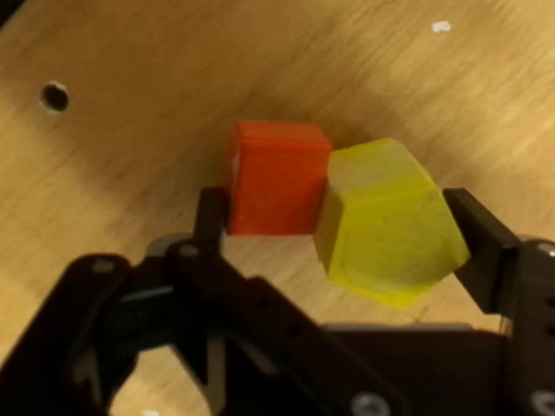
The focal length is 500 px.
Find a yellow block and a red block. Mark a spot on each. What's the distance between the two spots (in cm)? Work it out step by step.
Yellow block: at (390, 225), depth ≈ 13.6 cm
Red block: at (280, 186), depth ≈ 14.7 cm
Difference in the image plane ≈ 3.1 cm
Depth difference = 14.7 − 13.6 = 1.1 cm
Straight-line distance = √(difference in the image plane² + depth difference²) = √(3.1² + 1.1²) = 3.3 cm
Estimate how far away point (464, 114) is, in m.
0.175
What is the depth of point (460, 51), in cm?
16.9
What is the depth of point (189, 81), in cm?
16.4
